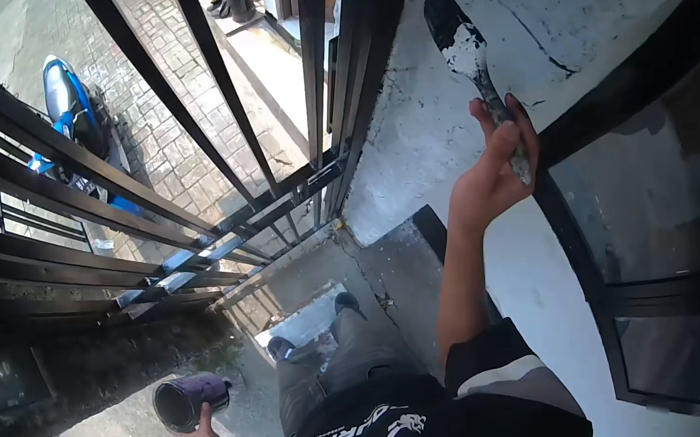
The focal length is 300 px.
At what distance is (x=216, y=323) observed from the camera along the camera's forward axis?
1862 millimetres

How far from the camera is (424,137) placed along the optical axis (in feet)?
1.91

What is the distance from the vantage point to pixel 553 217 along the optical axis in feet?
3.00

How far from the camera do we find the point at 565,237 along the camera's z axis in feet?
2.86

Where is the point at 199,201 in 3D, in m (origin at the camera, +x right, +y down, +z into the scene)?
(-1.053, -0.114, 1.911)

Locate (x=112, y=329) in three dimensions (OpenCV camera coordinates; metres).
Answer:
(-0.838, 0.415, 0.770)

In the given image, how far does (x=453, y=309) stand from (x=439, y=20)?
0.32m

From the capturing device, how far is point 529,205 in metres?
1.02

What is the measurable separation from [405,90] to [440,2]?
1.051 ft

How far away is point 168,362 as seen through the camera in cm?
100.8

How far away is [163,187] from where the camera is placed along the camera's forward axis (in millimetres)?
1896

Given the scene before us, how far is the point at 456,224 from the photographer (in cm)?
27.7

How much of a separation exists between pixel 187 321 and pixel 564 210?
1890mm

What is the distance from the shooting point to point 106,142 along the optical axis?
1.55 meters

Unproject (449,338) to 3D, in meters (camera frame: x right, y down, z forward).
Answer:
(0.139, 0.163, 0.370)
